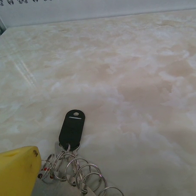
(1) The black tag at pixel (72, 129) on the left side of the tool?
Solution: Yes
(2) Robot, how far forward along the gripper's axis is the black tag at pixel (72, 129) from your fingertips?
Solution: Approx. 7.8 centimeters
